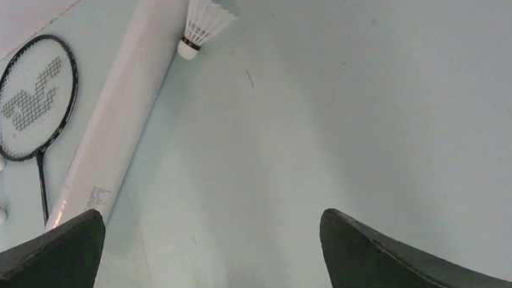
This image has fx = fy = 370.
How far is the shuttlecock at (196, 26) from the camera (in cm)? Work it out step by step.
Real size ≈ 7.7 cm
Edges: (178, 52), (214, 2)
Apparent size = √((214 − 178)² + (52 − 2)²) = 62 px
Depth = focal length × real size / apparent size = 370 × 7.7 / 62 = 46.0 cm
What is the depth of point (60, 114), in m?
0.57
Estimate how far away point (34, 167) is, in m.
0.57
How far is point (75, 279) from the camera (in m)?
0.12
